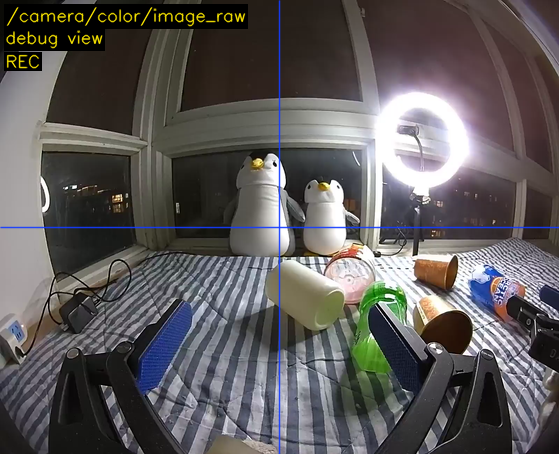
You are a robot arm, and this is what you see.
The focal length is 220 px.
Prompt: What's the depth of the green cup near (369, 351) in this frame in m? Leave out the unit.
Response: 0.185

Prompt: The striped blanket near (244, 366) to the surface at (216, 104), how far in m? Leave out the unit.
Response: 0.717

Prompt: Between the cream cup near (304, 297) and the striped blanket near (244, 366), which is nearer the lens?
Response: striped blanket

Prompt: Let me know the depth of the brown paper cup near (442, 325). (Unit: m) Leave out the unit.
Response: 0.173

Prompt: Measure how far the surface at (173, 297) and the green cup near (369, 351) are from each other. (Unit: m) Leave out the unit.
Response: 0.333

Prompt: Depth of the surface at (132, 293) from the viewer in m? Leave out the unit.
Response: 0.349

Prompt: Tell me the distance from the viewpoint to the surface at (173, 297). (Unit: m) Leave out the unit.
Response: 0.350

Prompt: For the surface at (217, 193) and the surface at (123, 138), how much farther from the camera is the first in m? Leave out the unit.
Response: 0.234

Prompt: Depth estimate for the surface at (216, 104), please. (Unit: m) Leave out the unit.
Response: 0.585

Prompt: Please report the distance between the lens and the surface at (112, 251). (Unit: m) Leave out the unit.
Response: 0.529

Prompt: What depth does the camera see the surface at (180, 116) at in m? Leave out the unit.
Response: 0.583

